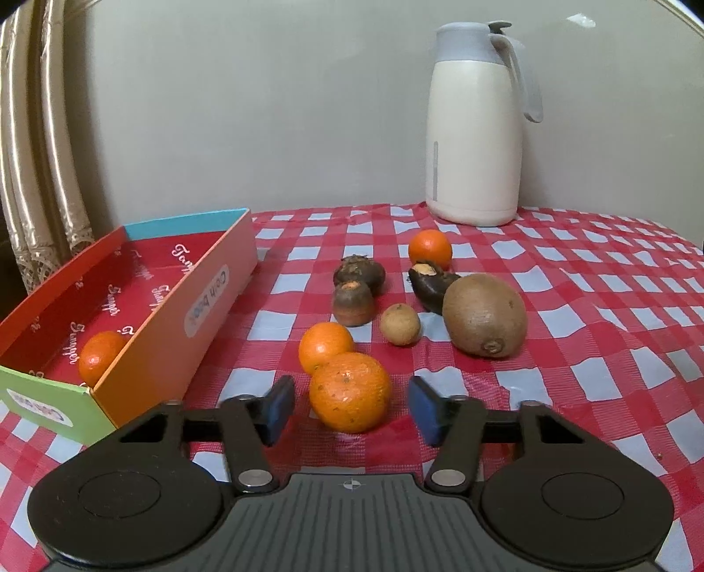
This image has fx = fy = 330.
Prompt: Please state which is bigger in real life, the large orange at (350, 392) or the small tan fruit at (399, 324).
Response: the large orange

Prompt: On the image's horizontal axis, does the red-and-white checked cloth at (594, 330) fall left or right of the small tan fruit at (399, 324)?
Response: right

Prompt: Judging by the image, which way, down or up, should the kiwi go to reach the cream thermos jug?
Response: up

Prompt: quick depth q: does the cream thermos jug need to go farther from the cam or closer to the cam to get to the colourful cardboard box at (176, 308)?
Response: closer

